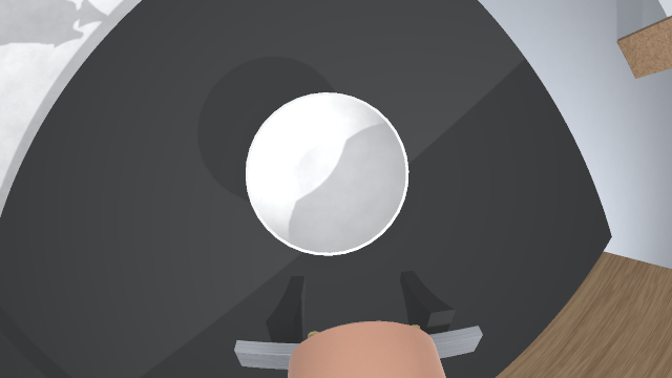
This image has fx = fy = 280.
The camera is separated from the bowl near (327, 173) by 12 in.
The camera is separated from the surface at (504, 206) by 13 in.
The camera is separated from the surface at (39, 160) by 12 in.
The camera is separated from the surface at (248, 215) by 13 in.
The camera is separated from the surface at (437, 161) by 13 in.
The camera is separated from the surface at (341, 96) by 11 in.
